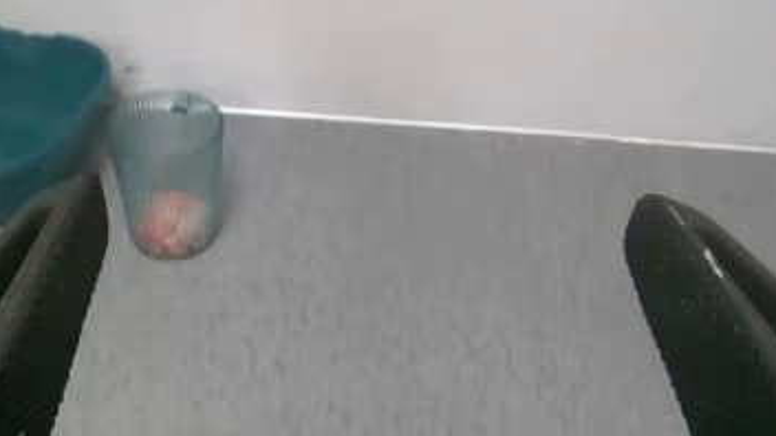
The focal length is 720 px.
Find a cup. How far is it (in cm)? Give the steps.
Position in the image: (166, 170)
Opposite edges: (114, 173), (220, 176)
Apparent span = sqrt((220 - 114)^2 + (176 - 173)^2) = 106 px
Actual span: about 7.9 cm
Depth = focal length * actual span / apparent span = 720 * 7.9 / 106 = 53.7 cm
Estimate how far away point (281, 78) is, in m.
0.696
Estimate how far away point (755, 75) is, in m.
0.679
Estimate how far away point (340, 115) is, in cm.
72.1
